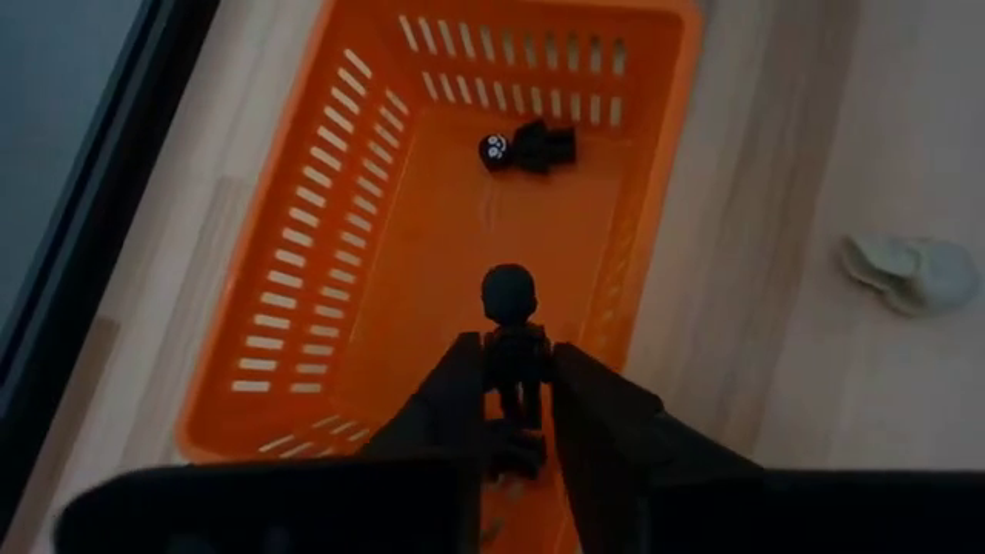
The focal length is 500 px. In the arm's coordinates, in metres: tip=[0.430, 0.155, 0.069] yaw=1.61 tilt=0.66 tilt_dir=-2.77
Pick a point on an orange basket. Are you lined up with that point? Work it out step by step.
Orange basket: at (383, 277)
Going straight down, the gripper lands at: (574, 387)
Offset right in the image ≈ -0.071 m
Offset up in the image ≈ 0.042 m
Image right, in the arm's axes = (cos(yaw), sin(yaw)) = (cos(1.61), sin(1.61)) = (-0.039, 0.999)
Image up, in the arm's axes = (-sin(yaw), cos(yaw)) = (-0.999, -0.039)
Move = offset right × image right + offset up × image up = -0.071 × (-0.039, 0.999) + 0.042 × (-0.999, -0.039) = (-0.039, -0.073) m
Goal = tip + move = (0.430, 0.155) + (-0.039, -0.073) = (0.391, 0.082) m
Distance to move = √((-0.039)² + (-0.073)²) = 0.083 m
Lined up (within 0.02 m)? 0.083 ≥ 0.02, so no
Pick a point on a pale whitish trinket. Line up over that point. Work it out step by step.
Pale whitish trinket: at (911, 270)
Going straight down, the gripper lands at: (574, 387)
Offset right in the image ≈ 0.104 m
Offset up in the image ≈ 0.032 m
Image right, in the arm's axes = (cos(yaw), sin(yaw)) = (cos(1.61), sin(1.61)) = (-0.039, 0.999)
Image up, in the arm's axes = (-sin(yaw), cos(yaw)) = (-0.999, -0.039)
Move = offset right × image right + offset up × image up = 0.104 × (-0.039, 0.999) + 0.032 × (-0.999, -0.039) = (-0.036, 0.103) m
Goal = tip + move = (0.430, 0.155) + (-0.036, 0.103) = (0.394, 0.258) m
Distance to move = √((-0.036)² + 0.103²) = 0.109 m
Lined up already (within 0.02 m)? 0.109 ≥ 0.02, so no
